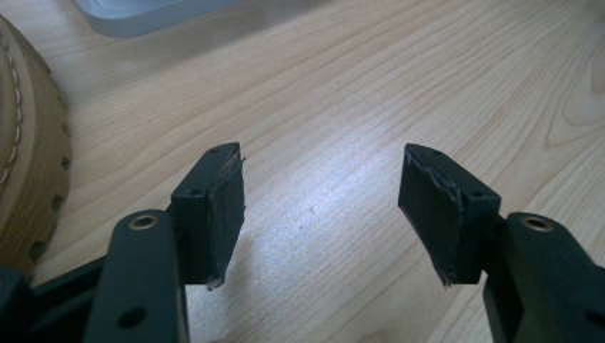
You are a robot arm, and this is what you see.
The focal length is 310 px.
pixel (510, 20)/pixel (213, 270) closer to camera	Pixel (213, 270)
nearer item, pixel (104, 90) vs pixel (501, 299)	Pixel (501, 299)
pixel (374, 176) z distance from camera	15.0 cm
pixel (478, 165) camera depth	16.0 cm
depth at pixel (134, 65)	17.6 cm
